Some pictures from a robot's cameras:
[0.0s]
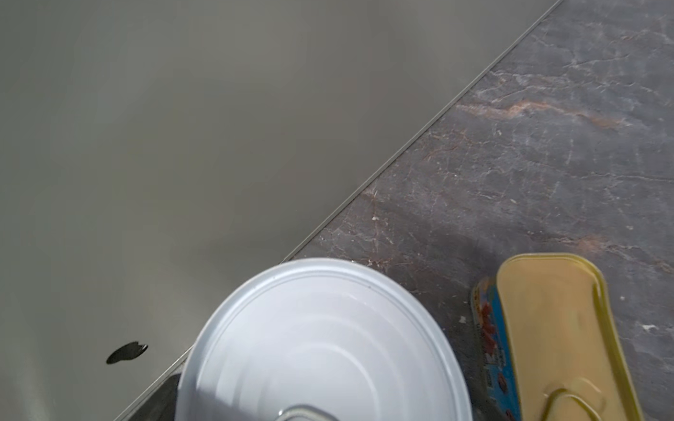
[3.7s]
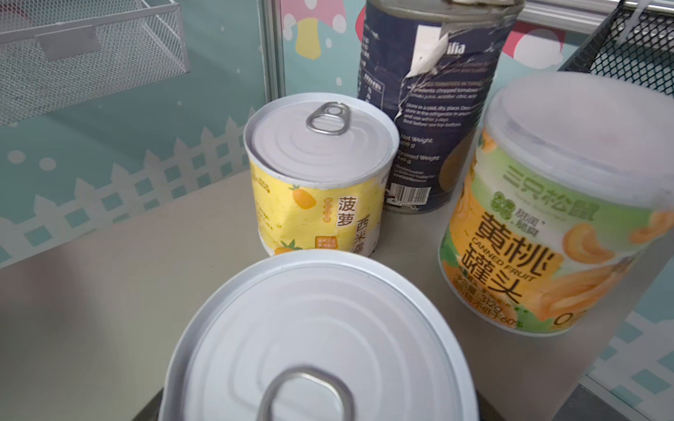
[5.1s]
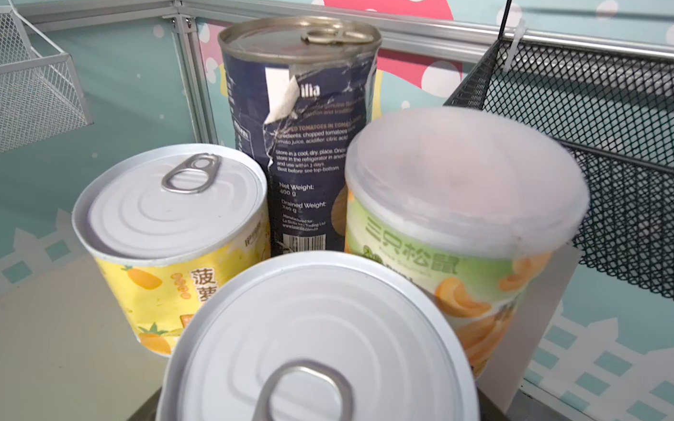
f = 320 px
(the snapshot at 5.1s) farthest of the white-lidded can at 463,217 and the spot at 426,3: The spot at 426,3.
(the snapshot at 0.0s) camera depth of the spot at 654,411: 199 mm.
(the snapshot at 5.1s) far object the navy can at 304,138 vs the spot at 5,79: The spot at 5,79.
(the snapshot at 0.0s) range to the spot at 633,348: 211 mm.
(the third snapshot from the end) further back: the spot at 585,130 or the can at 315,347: The spot at 585,130.
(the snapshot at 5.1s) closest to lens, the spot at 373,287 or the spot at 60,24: The spot at 373,287.
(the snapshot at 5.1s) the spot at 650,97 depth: 287 mm.
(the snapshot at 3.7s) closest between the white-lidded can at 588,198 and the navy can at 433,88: The white-lidded can.
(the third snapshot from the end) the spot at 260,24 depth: 98 mm.
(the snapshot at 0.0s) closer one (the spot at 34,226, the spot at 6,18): The spot at 6,18.
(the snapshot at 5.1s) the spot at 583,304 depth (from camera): 429 mm.
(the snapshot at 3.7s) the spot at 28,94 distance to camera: 320 mm.
